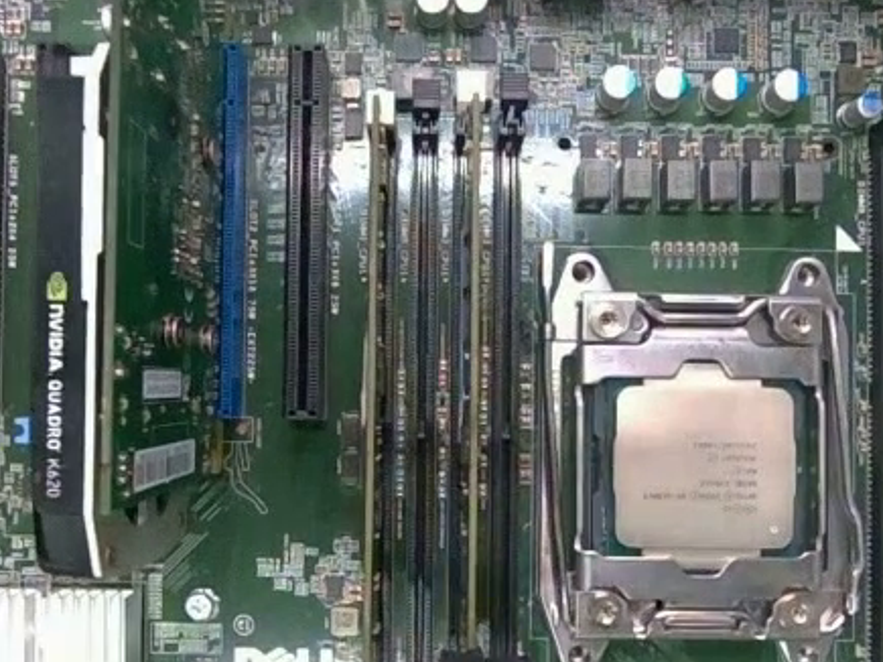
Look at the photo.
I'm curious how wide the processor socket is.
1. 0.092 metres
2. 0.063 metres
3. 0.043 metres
3.
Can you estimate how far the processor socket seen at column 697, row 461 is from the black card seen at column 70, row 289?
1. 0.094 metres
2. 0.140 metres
2.
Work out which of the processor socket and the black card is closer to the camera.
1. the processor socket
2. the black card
2.
